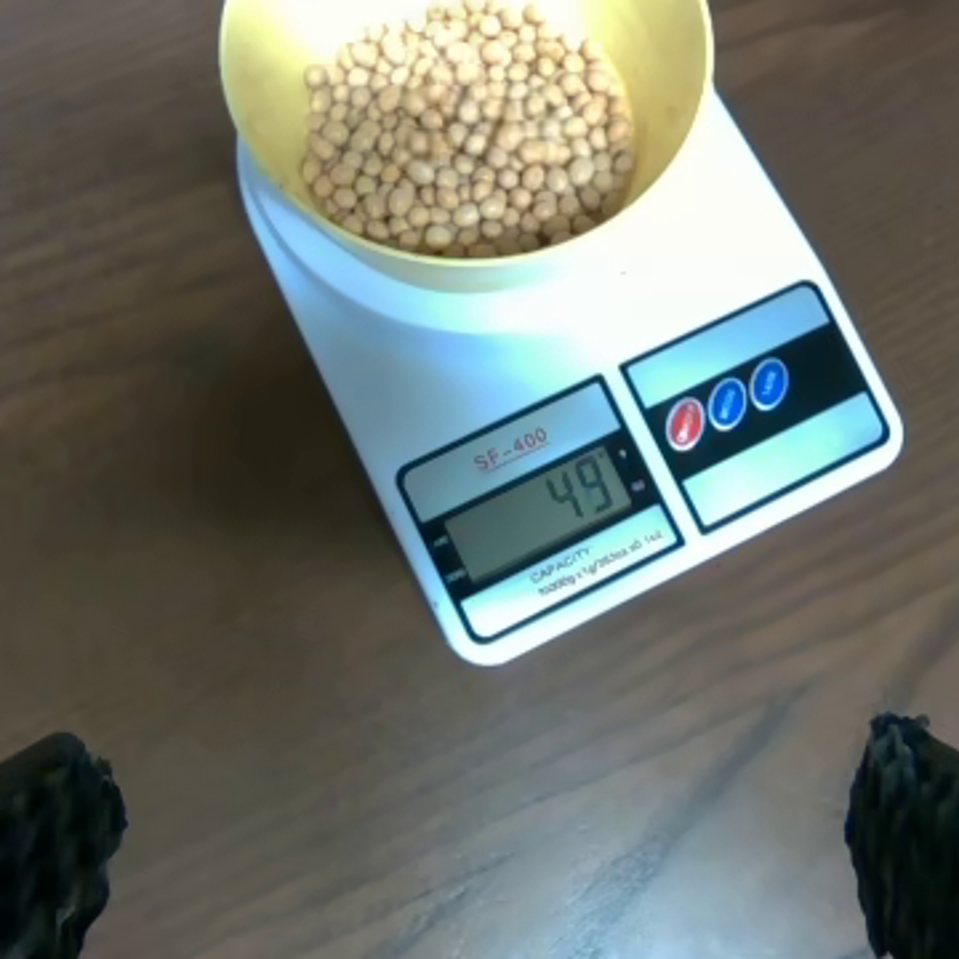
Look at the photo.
To line the gripper up with the pale yellow-green bowl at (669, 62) in its own frame, it must move 7 cm up.
The white scale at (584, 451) sits 16 cm from the gripper's fingertips.
The along-axis distance from the fingertips to the pale yellow-green bowl works out to 18 cm.
I need to move sideways to line up with the pale yellow-green bowl, and the move is 5 cm right.
